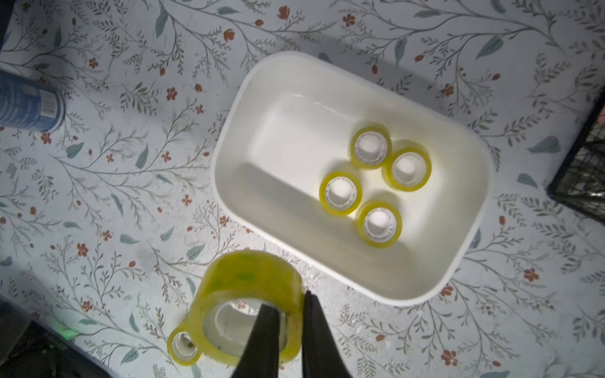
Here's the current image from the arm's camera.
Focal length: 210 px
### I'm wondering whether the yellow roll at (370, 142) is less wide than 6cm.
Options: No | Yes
Yes

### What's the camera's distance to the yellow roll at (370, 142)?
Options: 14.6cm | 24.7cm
24.7cm

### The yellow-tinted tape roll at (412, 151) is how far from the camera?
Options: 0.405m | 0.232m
0.232m

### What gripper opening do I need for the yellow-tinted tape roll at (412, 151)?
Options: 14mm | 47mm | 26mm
47mm

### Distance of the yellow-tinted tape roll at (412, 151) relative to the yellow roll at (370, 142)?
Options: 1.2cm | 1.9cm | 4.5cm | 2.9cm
4.5cm

